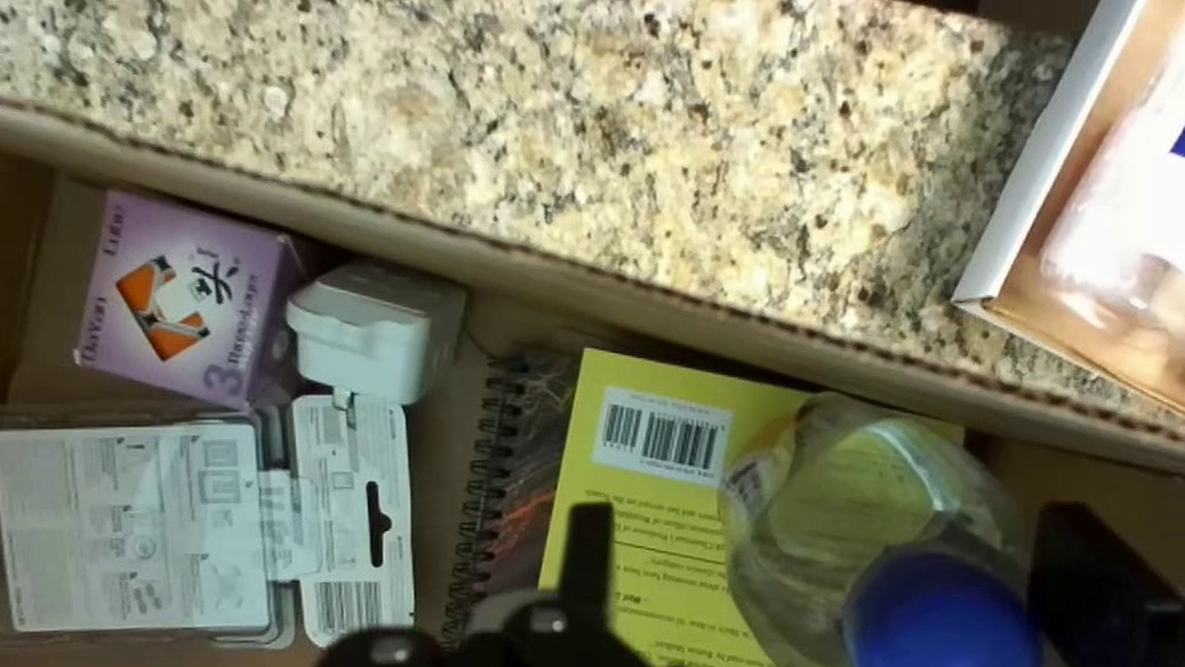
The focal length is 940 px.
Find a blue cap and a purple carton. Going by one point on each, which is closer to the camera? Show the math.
Blue cap: at (943, 636), depth ≈ 15.7 cm
Purple carton: at (196, 275), depth ≈ 31.4 cm
Depths: 15.7 < 31.4
Closer: blue cap
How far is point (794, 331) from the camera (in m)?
0.122
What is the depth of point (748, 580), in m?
0.226
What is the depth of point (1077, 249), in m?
0.320
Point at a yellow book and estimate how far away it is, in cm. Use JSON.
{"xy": [670, 422], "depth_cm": 33.4}
